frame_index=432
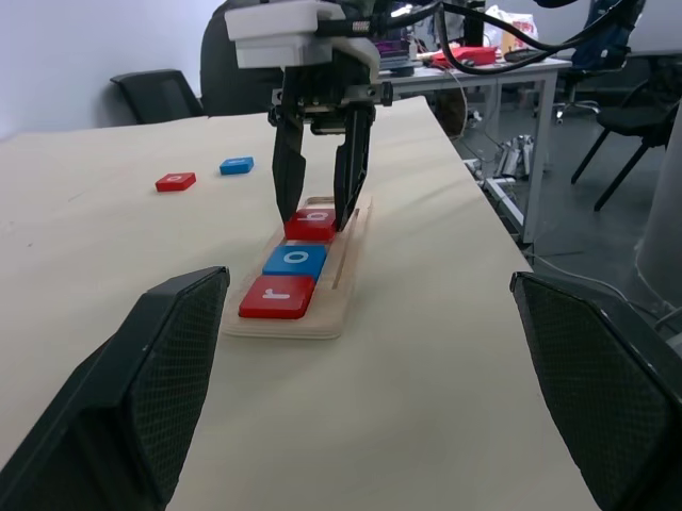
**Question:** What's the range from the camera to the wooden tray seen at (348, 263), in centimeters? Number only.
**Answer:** 22.6

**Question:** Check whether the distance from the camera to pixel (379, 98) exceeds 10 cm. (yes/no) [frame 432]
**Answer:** yes

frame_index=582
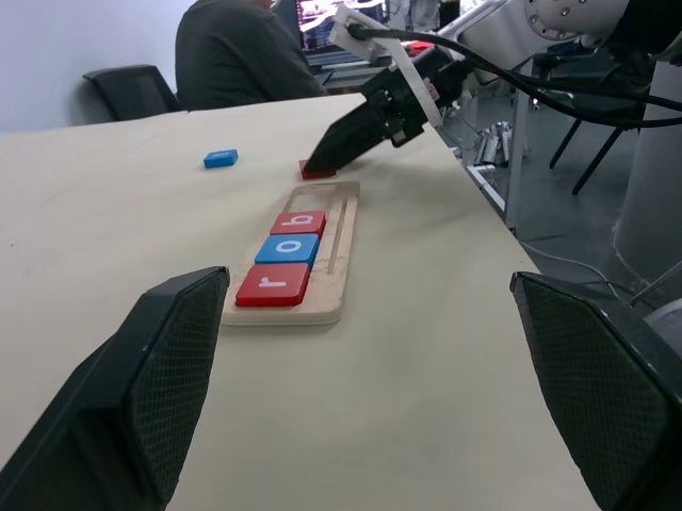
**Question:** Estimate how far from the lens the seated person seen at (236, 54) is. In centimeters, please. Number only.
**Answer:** 94.4

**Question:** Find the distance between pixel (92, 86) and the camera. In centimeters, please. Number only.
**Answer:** 104.4

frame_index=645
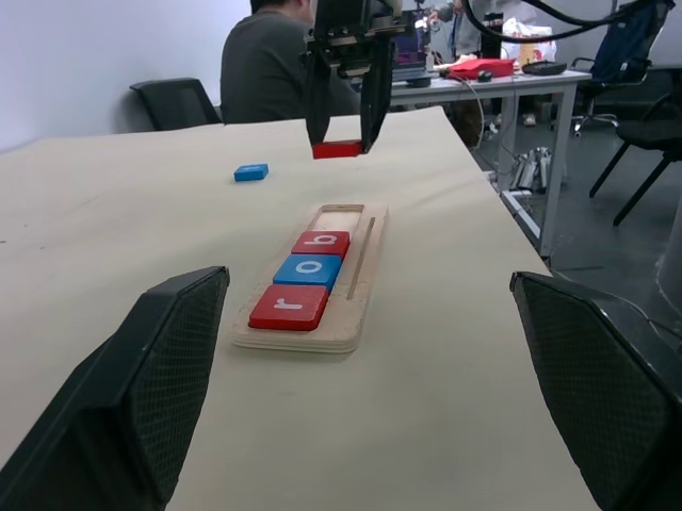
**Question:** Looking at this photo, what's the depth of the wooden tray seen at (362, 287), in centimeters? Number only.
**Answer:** 20.9

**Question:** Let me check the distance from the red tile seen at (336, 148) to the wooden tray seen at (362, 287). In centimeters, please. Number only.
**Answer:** 15.5

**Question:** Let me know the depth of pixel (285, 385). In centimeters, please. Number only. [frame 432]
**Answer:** 15.8

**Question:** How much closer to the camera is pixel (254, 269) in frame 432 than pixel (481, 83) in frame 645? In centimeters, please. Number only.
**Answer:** 103.4

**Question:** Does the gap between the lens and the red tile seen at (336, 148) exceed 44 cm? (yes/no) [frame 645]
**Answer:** no

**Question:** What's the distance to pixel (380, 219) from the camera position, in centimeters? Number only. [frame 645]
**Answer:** 29.0

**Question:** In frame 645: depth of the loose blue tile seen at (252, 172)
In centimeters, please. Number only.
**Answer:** 43.0

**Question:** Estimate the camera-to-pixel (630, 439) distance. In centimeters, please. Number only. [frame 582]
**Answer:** 6.2

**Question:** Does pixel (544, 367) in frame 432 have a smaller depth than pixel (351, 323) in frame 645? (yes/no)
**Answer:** yes

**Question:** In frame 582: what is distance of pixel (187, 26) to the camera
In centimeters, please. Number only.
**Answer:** 95.7

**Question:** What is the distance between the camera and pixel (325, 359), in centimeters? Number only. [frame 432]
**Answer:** 17.2

